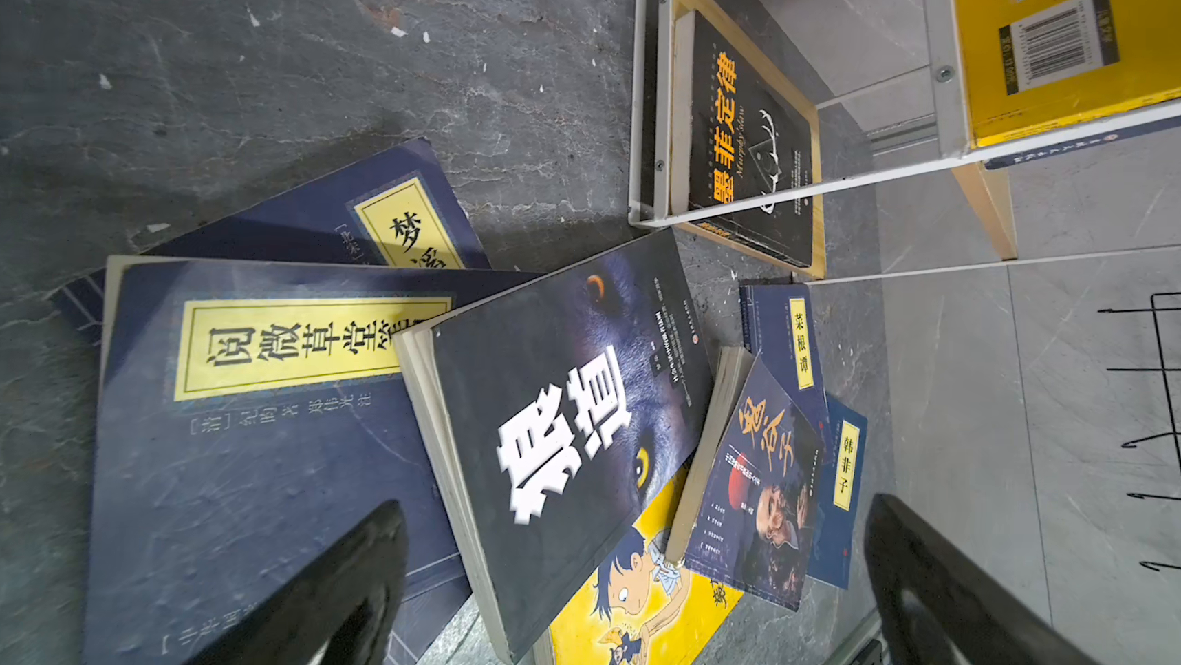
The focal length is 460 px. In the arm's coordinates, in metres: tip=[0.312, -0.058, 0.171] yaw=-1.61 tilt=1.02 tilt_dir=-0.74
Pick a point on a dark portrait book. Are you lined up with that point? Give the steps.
Dark portrait book: pixel (559, 379)
Spot straight below the gripper: (635, 533)
Offset right in the picture ≈ 0.073 m, ignoring height (the point only appears left of the landing spot because of the viewpoint)
Offset up in the picture ≈ 0.031 m
Picture right, in the arm's axes = (cos(yaw), sin(yaw)) = (cos(-1.61), sin(-1.61)) = (-0.039, -0.999)
Picture up, in the arm's axes = (-sin(yaw), cos(yaw)) = (0.999, -0.039)
Move = offset right × picture right + offset up × picture up = 0.073 × (-0.039, -0.999) + 0.031 × (0.999, -0.039) = (0.028, -0.074) m
Target = tip + move = (0.312, -0.058) + (0.028, -0.074) = (0.340, -0.132) m
Distance to move = √(0.028² + (-0.074)²) = 0.079 m
Lined up (within 0.02 m)? 0.079 ≥ 0.02, so no
